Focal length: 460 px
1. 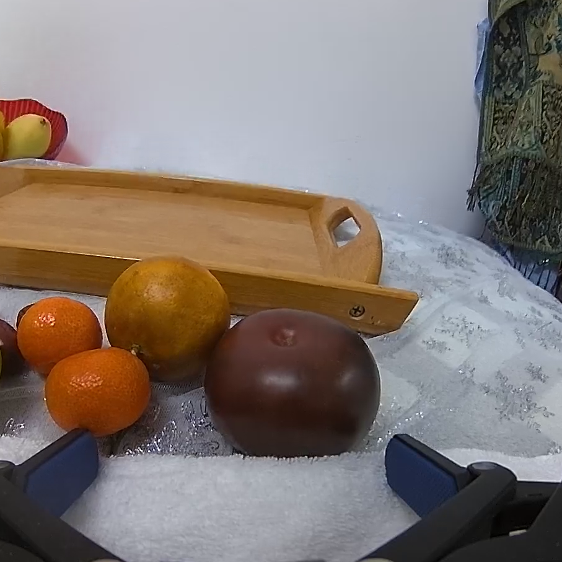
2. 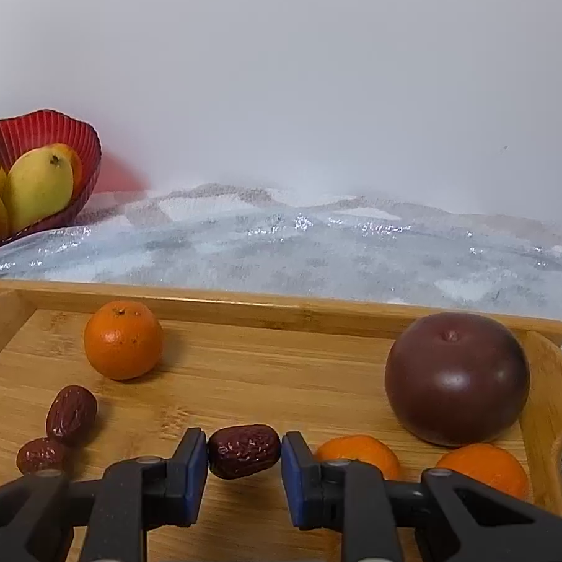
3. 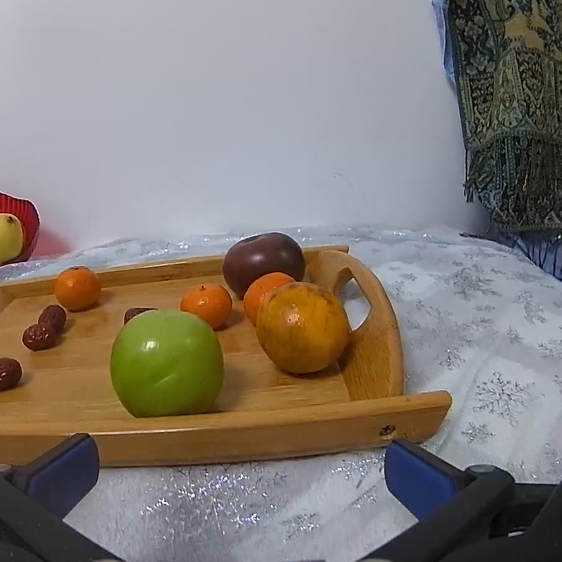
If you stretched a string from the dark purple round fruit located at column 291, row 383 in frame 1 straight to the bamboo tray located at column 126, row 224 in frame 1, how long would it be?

9 inches

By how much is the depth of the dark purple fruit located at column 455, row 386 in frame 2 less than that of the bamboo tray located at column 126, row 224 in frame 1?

7 inches

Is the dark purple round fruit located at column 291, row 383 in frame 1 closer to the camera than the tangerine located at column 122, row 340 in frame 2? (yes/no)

yes

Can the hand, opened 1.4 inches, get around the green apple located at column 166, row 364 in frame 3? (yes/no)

no

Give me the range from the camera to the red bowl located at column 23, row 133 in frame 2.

20 inches

